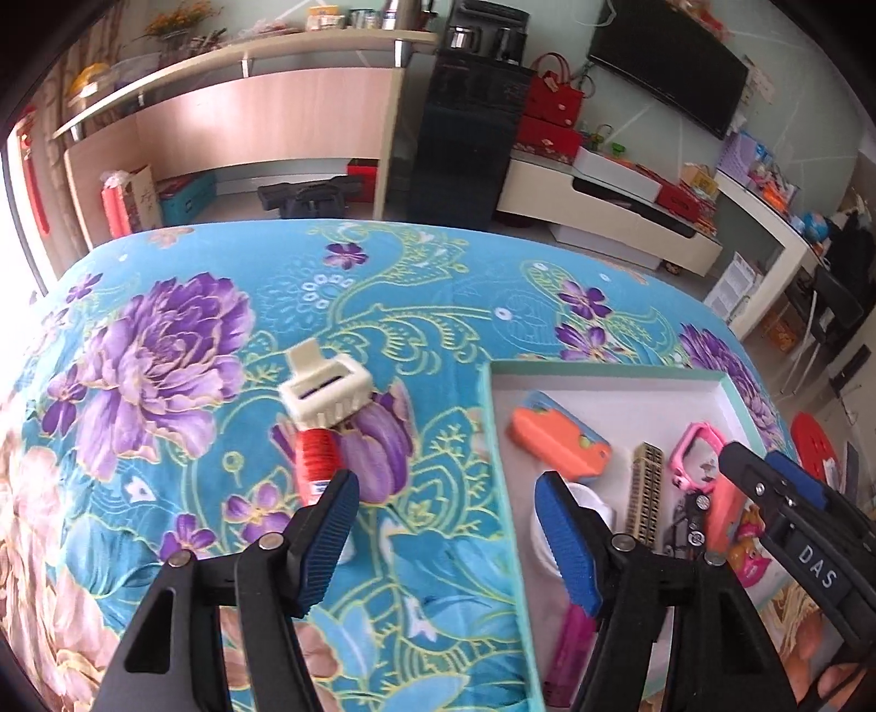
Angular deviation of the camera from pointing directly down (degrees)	40°
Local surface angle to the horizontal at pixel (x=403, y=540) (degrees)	0°
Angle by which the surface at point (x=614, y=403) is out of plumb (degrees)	89°
